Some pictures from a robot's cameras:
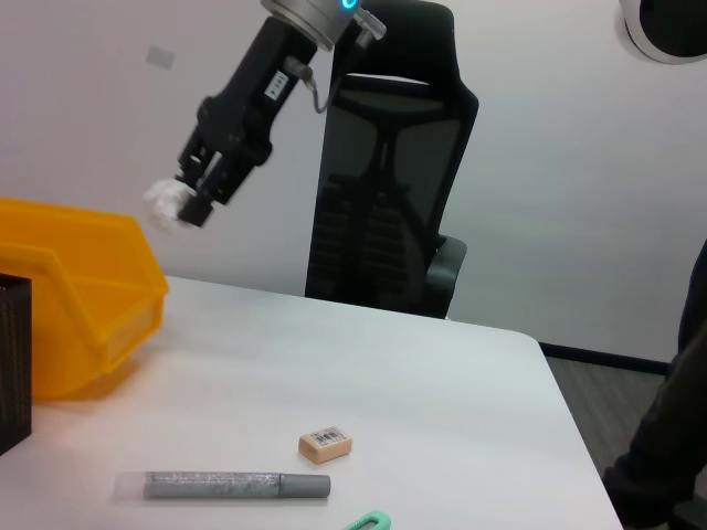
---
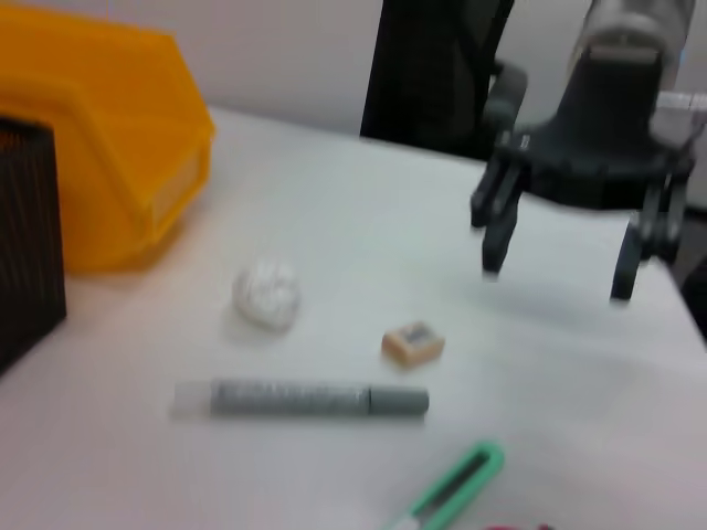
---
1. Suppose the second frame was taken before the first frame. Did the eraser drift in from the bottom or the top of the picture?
The top
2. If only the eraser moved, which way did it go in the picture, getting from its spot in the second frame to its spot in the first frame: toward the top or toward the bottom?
Toward the bottom
